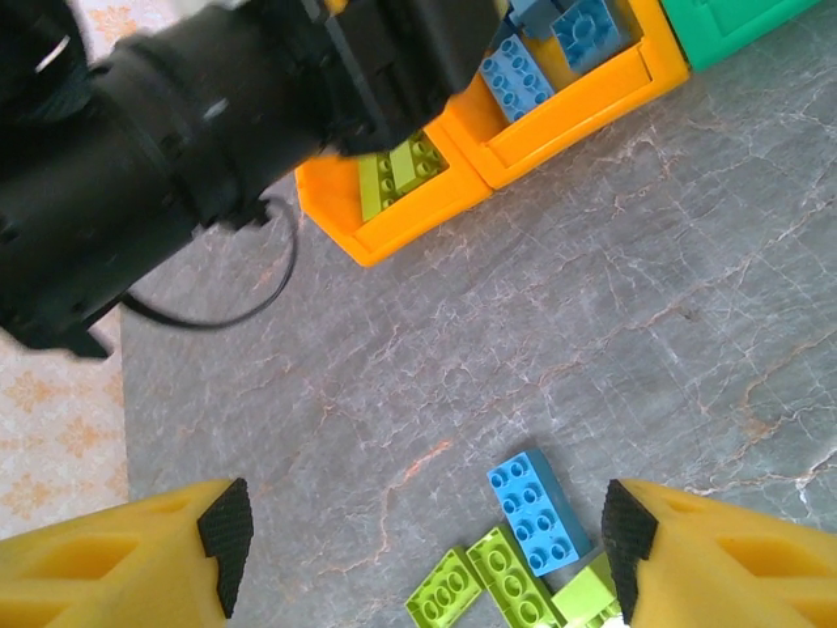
To line up the gripper with the blue brick located at [551, 535], which way, left or right, should the blue brick located at [551, 535] be moved in the camera's view?
Answer: Left
Pushing the blue brick located at [551, 535] leftward: does that bring it nearer the image centre?
Answer: Yes
